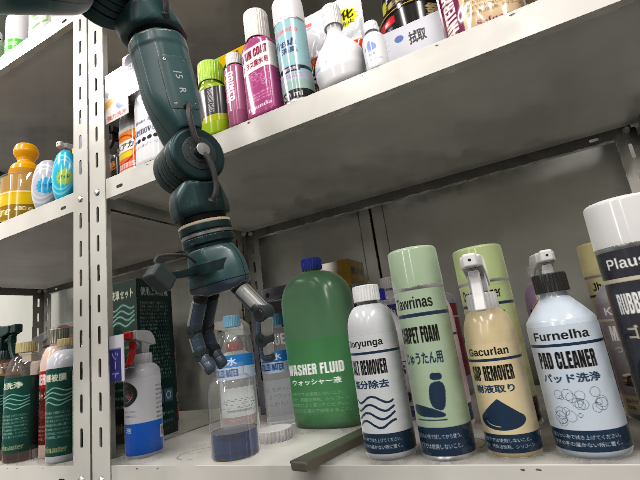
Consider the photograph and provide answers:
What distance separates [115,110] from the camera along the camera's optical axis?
28.87 inches

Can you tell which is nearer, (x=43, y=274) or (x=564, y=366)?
(x=564, y=366)

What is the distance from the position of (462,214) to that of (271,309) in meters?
0.609

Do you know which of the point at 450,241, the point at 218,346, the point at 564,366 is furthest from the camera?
the point at 450,241

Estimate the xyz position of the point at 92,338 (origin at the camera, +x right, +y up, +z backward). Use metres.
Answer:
(-0.362, -0.157, -0.664)

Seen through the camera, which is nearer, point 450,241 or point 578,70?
point 578,70

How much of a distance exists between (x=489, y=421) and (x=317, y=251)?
0.685 m

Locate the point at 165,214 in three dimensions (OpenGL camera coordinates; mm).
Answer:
(-321, 53, -866)

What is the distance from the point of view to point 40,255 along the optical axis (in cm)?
106.0

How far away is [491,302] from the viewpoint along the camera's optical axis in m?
0.441

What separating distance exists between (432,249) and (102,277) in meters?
0.523

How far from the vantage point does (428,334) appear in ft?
1.465

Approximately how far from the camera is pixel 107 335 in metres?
0.650

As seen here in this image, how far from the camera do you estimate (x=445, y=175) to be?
0.893 metres

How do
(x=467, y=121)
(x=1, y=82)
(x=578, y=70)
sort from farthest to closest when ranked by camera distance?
(x=1, y=82), (x=467, y=121), (x=578, y=70)

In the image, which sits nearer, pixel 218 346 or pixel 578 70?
pixel 218 346

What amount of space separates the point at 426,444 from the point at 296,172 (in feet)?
1.634

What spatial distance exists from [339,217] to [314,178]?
25.5 cm

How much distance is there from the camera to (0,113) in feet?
3.683

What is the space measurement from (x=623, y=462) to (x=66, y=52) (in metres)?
1.189

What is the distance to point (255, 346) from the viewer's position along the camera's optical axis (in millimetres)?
902

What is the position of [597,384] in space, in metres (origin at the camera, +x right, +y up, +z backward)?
(0.251, -0.130, -0.376)

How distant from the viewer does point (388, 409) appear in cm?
45.4
